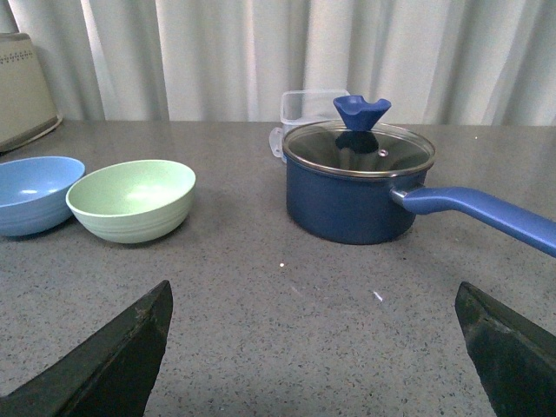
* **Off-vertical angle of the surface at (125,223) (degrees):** 10°
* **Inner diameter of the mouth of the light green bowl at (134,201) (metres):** 0.123 m
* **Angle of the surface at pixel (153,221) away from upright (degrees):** 12°
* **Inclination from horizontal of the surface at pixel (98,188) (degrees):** 69°
